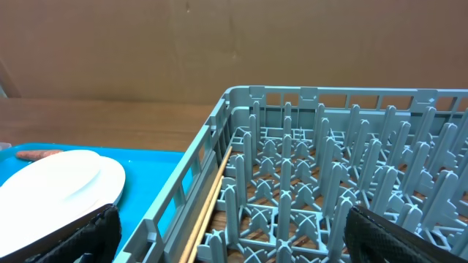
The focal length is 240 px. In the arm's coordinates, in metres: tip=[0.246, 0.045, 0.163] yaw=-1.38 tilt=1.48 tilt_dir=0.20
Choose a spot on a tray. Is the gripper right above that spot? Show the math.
Tray: at (146, 182)
Going straight down, the gripper lands: below the picture
Gap right in the picture: about -0.148 m
Gap up in the picture: about 0.221 m
Picture right, in the arm's axes = (cos(yaw), sin(yaw)) = (cos(-1.38), sin(-1.38)) = (0.190, -0.982)
Picture up, in the arm's axes = (-sin(yaw), cos(yaw)) = (0.982, 0.190)
Move = gap right * picture right + gap up * picture up = -0.148 * (0.190, -0.982) + 0.221 * (0.982, 0.190) = (0.189, 0.187) m
Target = tip + move = (0.246, 0.045) + (0.189, 0.187) = (0.435, 0.232) m
Distance to move = sqrt(0.189^2 + 0.187^2) = 0.266 m
Lined up (within 0.02 m)? 0.266 >= 0.02, so no
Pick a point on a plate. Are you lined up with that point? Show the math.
Plate: at (59, 182)
Going straight down, the gripper lands: below the picture
Gap right in the picture: about -0.240 m
Gap up in the picture: about 0.172 m
Picture right, in the arm's axes = (cos(yaw), sin(yaw)) = (cos(-1.38), sin(-1.38)) = (0.190, -0.982)
Picture up, in the arm's axes = (-sin(yaw), cos(yaw)) = (0.982, 0.190)
Move = gap right * picture right + gap up * picture up = -0.240 * (0.190, -0.982) + 0.172 * (0.982, 0.190) = (0.123, 0.268) m
Target = tip + move = (0.246, 0.045) + (0.123, 0.268) = (0.369, 0.313) m
Distance to move = sqrt(0.123^2 + 0.268^2) = 0.295 m
Lined up (within 0.02 m)? 0.295 >= 0.02, so no
